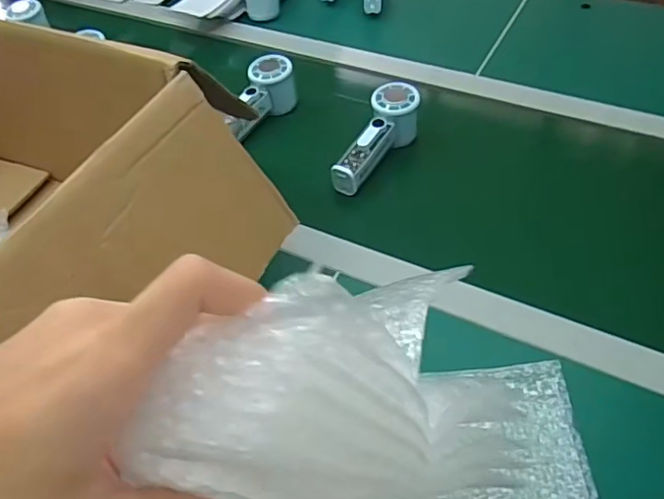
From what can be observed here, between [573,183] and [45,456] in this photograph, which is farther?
[573,183]

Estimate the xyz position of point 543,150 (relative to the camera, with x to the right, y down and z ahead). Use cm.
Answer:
(26.3, -12.2, 70.0)

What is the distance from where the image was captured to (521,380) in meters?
0.474

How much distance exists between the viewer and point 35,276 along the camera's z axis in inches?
13.73

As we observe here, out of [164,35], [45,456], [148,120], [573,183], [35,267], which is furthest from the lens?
[164,35]

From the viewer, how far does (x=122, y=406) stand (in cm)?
17.9

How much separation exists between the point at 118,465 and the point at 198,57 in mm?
940

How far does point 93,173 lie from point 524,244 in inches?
21.48

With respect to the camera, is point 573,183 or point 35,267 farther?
point 573,183

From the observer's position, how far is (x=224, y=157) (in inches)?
17.75

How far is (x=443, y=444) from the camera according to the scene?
9.22 inches

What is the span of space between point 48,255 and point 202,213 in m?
0.117

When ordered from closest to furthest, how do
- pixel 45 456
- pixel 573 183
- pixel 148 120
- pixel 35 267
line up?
pixel 45 456
pixel 35 267
pixel 148 120
pixel 573 183

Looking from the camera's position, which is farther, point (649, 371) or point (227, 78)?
point (227, 78)

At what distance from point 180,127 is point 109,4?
0.705 m

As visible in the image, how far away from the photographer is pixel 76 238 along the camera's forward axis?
0.366m

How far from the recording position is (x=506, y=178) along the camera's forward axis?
73.9 cm

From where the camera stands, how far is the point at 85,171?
0.376 metres

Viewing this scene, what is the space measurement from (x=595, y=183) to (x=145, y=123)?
0.510 metres

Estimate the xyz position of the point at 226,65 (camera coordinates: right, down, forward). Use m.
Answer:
(-0.190, -0.330, 1.013)

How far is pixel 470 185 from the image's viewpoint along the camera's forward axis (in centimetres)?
77.1

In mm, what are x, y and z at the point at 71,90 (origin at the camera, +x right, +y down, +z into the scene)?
(-349, -212, 753)

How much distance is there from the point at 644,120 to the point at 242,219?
1.711 feet
